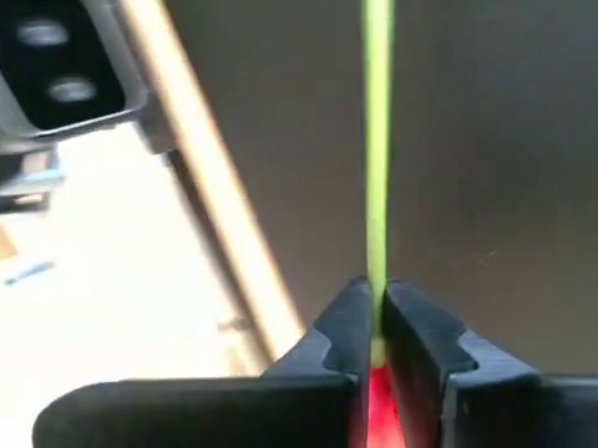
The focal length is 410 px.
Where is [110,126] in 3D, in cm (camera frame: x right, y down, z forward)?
(-7.1, -3.7, 16.1)

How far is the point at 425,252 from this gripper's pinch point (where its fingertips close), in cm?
3.5

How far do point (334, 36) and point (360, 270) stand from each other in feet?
0.275

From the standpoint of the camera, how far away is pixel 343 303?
0.085m

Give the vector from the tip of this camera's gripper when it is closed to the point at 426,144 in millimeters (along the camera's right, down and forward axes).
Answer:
(15, -42, 10)

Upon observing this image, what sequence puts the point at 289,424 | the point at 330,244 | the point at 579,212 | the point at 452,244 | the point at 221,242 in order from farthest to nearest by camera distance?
the point at 221,242 > the point at 330,244 > the point at 452,244 > the point at 579,212 > the point at 289,424

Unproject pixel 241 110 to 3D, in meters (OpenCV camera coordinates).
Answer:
(-0.021, -0.042, 0.154)

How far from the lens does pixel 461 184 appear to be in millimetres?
116

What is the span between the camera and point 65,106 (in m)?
0.151

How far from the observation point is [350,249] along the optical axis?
0.505 ft

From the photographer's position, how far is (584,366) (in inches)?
4.66

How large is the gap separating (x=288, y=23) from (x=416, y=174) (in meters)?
0.062

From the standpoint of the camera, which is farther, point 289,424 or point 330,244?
point 330,244

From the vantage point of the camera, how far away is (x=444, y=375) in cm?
5.9

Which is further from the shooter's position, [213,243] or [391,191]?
[213,243]

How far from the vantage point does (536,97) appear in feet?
0.309

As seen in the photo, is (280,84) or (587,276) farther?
(280,84)

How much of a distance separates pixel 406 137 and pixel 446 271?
0.048 meters

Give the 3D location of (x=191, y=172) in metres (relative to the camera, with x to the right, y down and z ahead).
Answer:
(-0.047, -0.023, 0.186)

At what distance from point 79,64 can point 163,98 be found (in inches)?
1.19

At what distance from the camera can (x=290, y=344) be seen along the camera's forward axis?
0.681 ft

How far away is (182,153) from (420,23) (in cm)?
11.6

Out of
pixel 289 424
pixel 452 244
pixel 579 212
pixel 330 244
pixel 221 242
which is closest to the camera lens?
pixel 289 424

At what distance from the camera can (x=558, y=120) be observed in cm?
9.3

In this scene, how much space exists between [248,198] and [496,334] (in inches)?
4.31

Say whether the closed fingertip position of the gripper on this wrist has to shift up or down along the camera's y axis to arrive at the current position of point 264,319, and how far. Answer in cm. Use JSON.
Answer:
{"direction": "down", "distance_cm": 3.0}

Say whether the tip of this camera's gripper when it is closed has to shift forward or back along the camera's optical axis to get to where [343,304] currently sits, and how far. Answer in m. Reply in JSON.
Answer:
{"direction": "back", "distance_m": 0.023}
